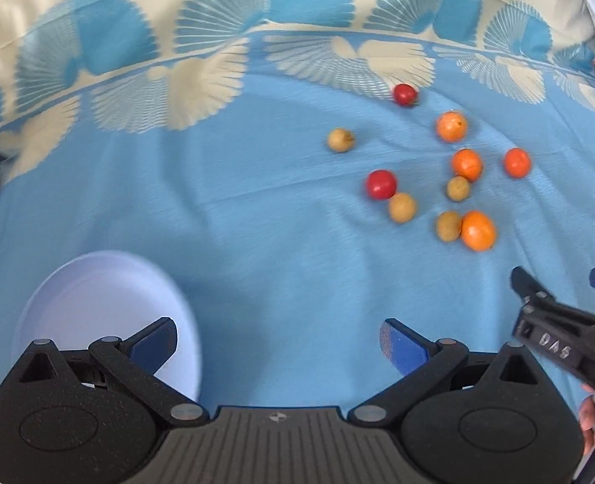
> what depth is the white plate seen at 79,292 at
9.0 inches
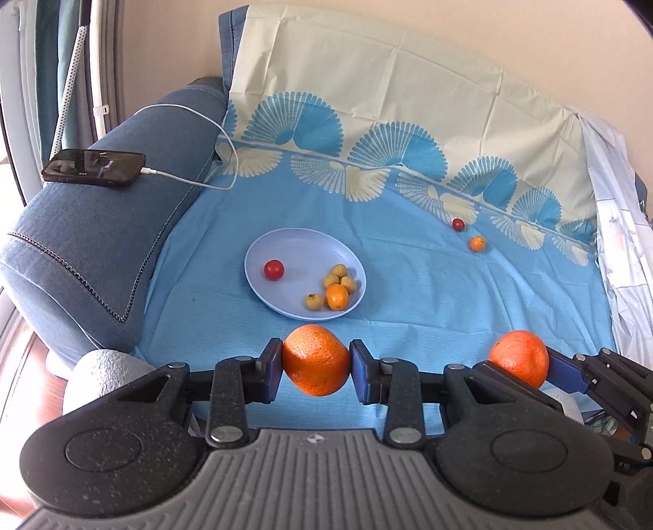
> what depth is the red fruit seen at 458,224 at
26.3 inches
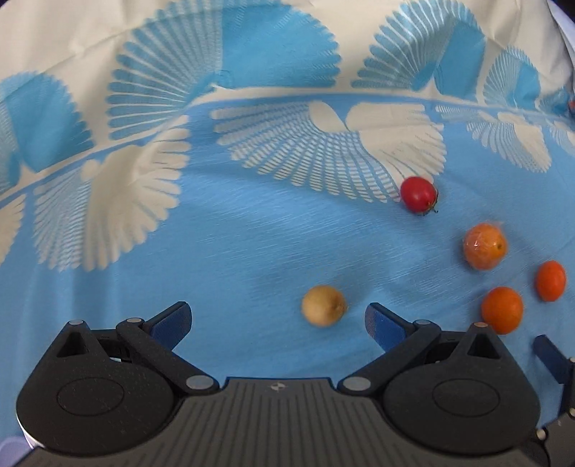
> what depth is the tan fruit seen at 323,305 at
5.9 inches
